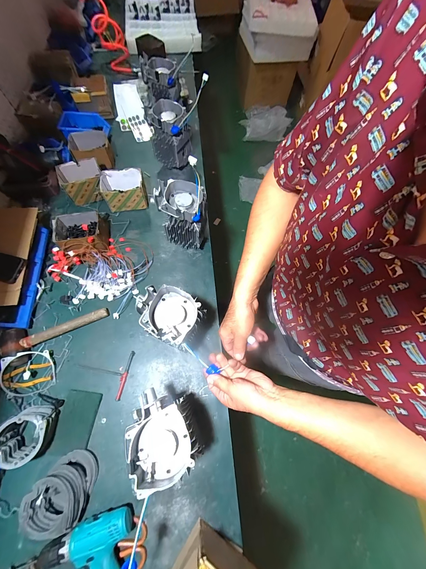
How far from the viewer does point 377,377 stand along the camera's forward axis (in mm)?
230

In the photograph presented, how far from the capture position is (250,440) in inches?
45.35

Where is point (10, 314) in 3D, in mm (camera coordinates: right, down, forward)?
(-594, 87, 618)

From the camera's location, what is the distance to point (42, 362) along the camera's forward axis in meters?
0.595

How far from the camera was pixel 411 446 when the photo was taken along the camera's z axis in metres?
0.264

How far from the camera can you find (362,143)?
0.629ft

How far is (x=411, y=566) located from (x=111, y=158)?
7.721 feet

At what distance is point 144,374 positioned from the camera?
61.0 centimetres

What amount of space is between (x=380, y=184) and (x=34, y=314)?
0.847m

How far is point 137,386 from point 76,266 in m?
0.437

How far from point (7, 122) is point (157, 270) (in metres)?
0.762

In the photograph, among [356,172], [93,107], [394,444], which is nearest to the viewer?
[356,172]

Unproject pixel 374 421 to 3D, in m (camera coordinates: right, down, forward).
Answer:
(0.233, 0.197, 0.304)

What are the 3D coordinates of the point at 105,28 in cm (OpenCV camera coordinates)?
(-52.0, -123.5, 102.0)

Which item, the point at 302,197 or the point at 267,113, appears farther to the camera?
the point at 267,113

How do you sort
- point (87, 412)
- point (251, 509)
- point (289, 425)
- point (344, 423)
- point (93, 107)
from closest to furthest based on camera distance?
point (344, 423) < point (289, 425) < point (87, 412) < point (93, 107) < point (251, 509)

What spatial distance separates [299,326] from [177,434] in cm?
31.8

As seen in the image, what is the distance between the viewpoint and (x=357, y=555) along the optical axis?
100.2 centimetres

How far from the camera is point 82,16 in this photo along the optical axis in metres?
1.010

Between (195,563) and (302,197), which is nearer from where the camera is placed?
(302,197)

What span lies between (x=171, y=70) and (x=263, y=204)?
2.935ft

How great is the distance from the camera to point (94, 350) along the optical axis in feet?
2.048

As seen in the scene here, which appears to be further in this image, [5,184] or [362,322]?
[5,184]
